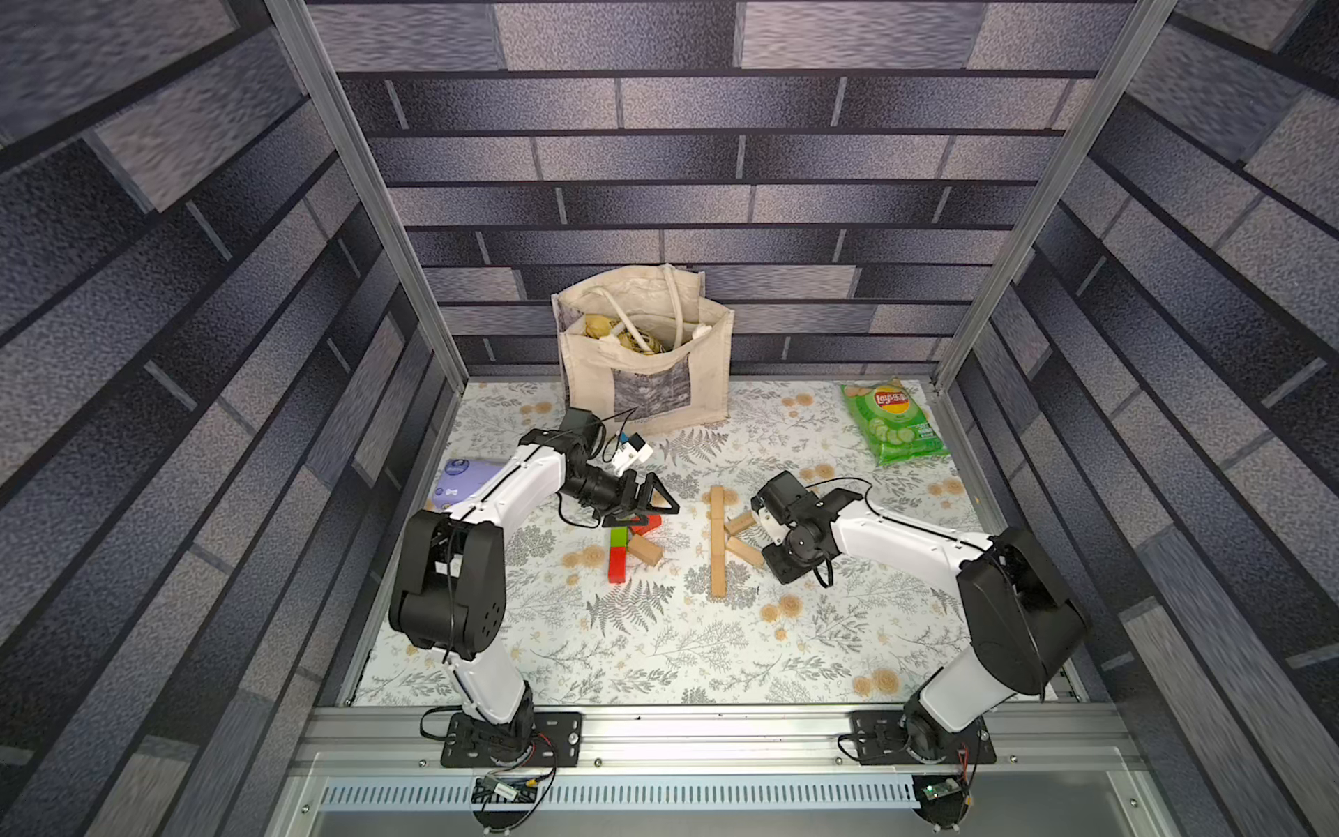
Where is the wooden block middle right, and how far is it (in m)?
(719, 563), 0.930 m
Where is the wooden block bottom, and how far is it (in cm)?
(717, 536), 96.6 cm
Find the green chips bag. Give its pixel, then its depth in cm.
(888, 416), 107.9 cm
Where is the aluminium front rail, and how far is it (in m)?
(755, 740), 0.770 m
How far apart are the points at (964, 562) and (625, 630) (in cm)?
56.7
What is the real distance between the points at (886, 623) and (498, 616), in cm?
66.2
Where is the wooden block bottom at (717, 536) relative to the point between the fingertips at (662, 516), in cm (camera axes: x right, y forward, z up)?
10.2, 12.0, -6.0
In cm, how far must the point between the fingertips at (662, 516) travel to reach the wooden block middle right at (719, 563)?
16.7
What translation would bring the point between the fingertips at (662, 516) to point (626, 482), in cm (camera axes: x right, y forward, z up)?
-5.3, -6.9, 6.5
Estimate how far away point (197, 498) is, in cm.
58.4
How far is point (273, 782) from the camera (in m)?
0.70
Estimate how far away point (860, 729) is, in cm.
76.1
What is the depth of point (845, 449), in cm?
110.9
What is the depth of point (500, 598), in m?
0.52
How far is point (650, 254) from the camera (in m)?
1.02
